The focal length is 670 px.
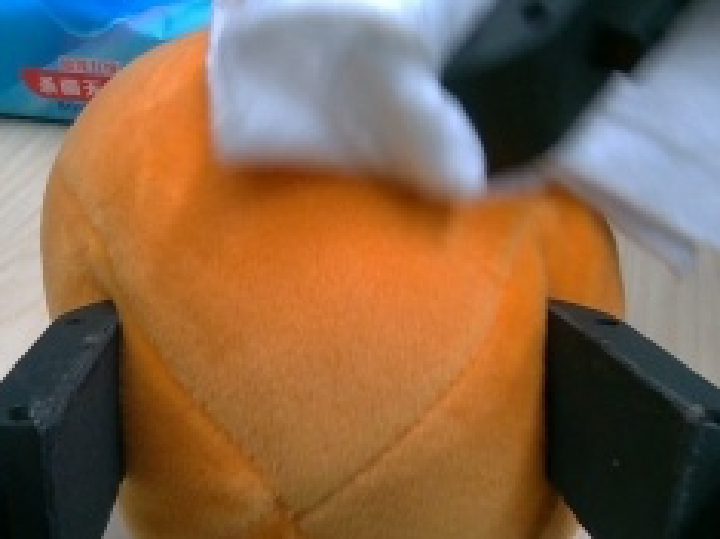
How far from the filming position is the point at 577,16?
7.9cm

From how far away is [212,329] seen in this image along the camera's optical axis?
0.252 feet

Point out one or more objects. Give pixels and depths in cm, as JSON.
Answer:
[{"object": "white wipe", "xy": [344, 62], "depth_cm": 7.6}]

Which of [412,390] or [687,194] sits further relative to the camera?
[687,194]

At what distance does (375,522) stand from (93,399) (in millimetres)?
35

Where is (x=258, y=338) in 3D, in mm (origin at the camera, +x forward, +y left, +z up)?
(76, 12, -8)

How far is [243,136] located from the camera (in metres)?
0.09

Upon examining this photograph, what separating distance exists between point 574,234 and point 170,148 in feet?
0.20

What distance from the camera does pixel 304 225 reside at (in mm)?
77

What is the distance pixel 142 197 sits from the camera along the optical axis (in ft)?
0.27

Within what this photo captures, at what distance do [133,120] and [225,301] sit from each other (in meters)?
0.03

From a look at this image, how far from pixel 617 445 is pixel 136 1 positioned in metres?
0.26

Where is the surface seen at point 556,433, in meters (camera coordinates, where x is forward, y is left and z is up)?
(0.089, -0.025, -0.021)

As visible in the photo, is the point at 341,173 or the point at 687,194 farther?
the point at 687,194

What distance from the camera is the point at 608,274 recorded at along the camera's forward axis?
0.340 feet

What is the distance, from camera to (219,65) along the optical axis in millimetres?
82

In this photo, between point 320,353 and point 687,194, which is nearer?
point 320,353

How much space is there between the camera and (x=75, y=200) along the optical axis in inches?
3.44
